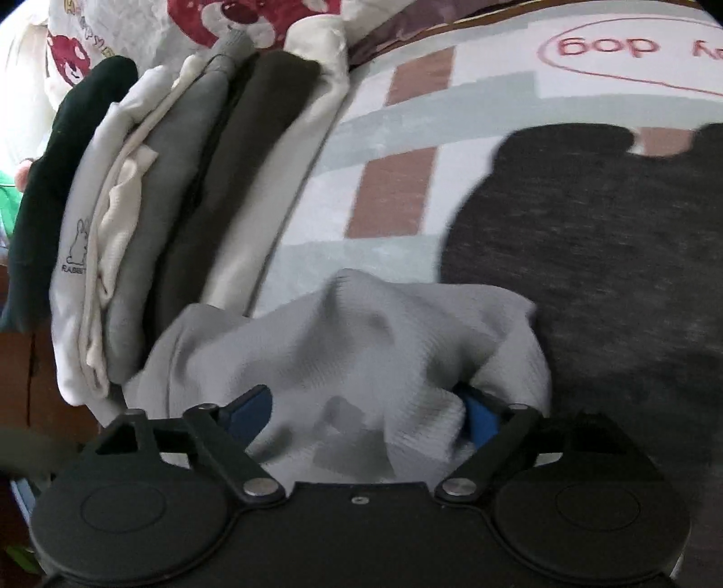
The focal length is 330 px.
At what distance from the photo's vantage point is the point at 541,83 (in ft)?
0.528

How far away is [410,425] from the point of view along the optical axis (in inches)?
4.36

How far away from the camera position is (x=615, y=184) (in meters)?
0.124

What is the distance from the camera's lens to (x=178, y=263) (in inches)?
10.31

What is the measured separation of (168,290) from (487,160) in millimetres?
267

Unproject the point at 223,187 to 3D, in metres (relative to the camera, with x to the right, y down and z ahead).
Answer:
(-0.118, -0.110, 0.264)

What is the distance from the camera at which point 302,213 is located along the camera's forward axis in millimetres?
295

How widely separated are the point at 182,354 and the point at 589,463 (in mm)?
244

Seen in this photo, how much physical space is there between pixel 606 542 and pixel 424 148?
0.784 ft

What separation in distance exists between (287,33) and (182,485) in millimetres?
423

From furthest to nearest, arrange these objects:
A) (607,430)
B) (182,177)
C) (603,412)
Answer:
(182,177) > (603,412) > (607,430)

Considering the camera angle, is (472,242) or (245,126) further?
(245,126)

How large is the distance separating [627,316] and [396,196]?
0.165 metres

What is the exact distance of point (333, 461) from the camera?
148mm

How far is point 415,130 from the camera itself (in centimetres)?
22.8

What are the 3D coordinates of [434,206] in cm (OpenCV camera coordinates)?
(4.6, -6.7, 19.9)

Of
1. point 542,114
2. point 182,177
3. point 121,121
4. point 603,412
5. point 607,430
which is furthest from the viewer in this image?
point 182,177

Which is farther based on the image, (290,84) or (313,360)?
(290,84)

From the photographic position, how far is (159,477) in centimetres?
5.4

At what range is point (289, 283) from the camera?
0.920 feet

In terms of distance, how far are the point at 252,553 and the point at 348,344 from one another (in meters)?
0.130

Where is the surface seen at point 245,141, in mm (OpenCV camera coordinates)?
(-102, -154, 261)
